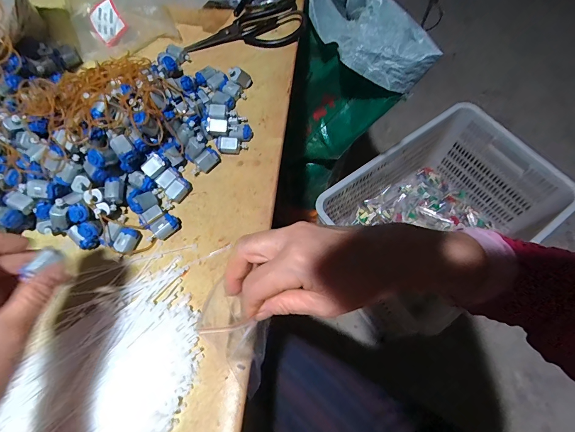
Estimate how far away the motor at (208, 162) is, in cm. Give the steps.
Opposite edges: (216, 151), (197, 170)
Actual size ≈ 3.2 cm
Apparent size = sqrt((216 - 197)^2 + (170 - 151)^2) = 27 px
Focal length ≈ 320 px
Distance = focal length * actual size / apparent size = 320 * 3.2 / 27 = 37.9 cm
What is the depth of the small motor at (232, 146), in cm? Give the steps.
Opposite edges: (215, 144), (246, 146)
Actual size ≈ 3.8 cm
Apparent size = sqrt((246 - 215)^2 + (146 - 144)^2) = 31 px
Distance = focal length * actual size / apparent size = 320 * 3.8 / 31 = 39.2 cm
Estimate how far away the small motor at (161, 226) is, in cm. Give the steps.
Opposite edges: (154, 236), (178, 218)
Actual size ≈ 3.3 cm
Apparent size = sqrt((178 - 154)^2 + (236 - 218)^2) = 30 px
Distance = focal length * actual size / apparent size = 320 * 3.3 / 30 = 35.2 cm
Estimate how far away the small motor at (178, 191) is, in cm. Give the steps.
Opposite edges: (187, 181), (169, 199)
Actual size ≈ 3.0 cm
Apparent size = sqrt((187 - 169)^2 + (199 - 181)^2) = 25 px
Distance = focal length * actual size / apparent size = 320 * 3.0 / 25 = 38.4 cm
